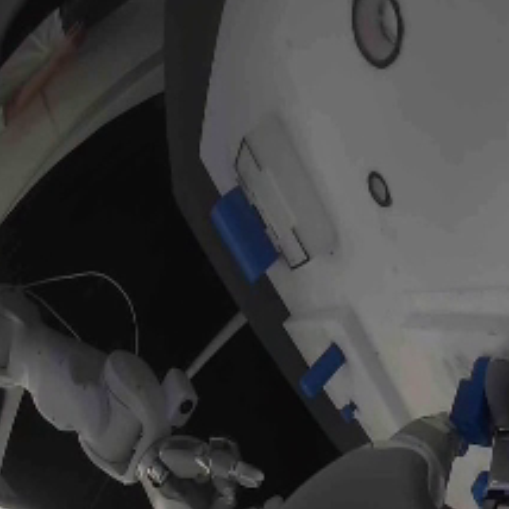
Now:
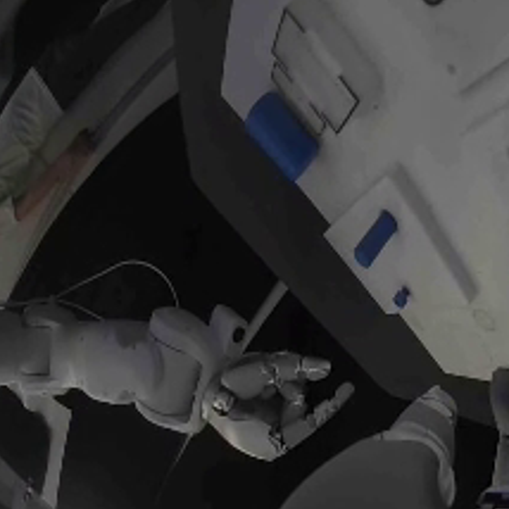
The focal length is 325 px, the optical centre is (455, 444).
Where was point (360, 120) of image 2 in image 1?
[315, 262]
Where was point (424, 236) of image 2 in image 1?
[370, 382]
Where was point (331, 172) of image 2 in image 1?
[293, 279]
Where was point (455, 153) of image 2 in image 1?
[400, 329]
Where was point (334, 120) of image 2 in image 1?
[289, 258]
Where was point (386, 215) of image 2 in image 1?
[336, 348]
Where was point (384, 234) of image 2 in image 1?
[334, 363]
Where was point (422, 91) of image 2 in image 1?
[372, 265]
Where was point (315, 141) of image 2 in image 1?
[278, 249]
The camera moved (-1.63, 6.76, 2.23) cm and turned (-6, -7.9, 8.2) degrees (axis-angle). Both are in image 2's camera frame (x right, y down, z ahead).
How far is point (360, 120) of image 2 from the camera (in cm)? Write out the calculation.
In image 1: (315, 262)
Lens distortion: too large to triangulate
Estimated depth ≈ 17.6 cm
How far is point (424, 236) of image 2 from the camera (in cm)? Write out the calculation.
In image 1: (370, 382)
Lens distortion: too large to triangulate
Estimated depth ≈ 22.4 cm
